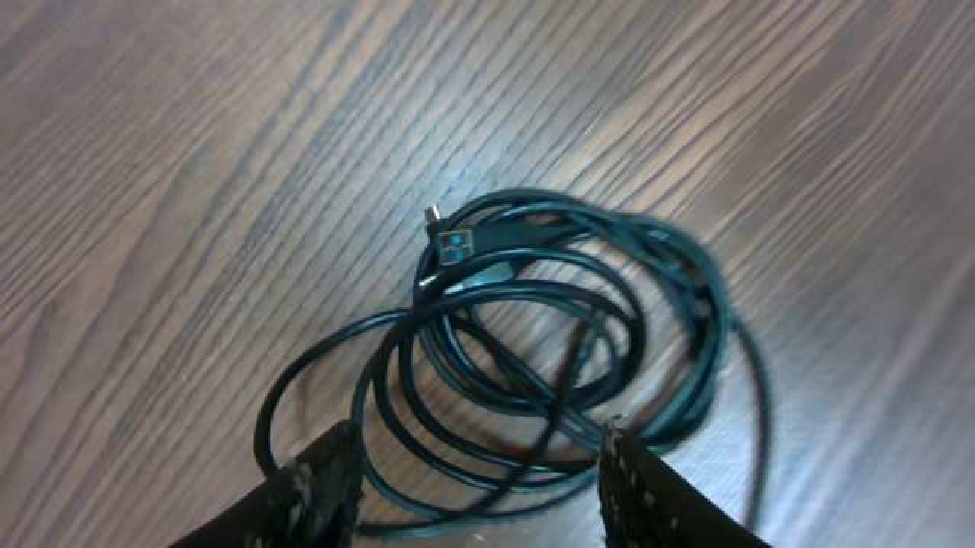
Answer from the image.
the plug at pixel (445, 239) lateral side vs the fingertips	left
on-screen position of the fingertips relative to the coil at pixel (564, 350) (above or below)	below
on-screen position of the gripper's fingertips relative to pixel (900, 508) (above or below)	above
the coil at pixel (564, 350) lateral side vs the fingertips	right
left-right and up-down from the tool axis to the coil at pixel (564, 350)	right: 3 cm, down: 5 cm
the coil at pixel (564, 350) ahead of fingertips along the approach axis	11 cm
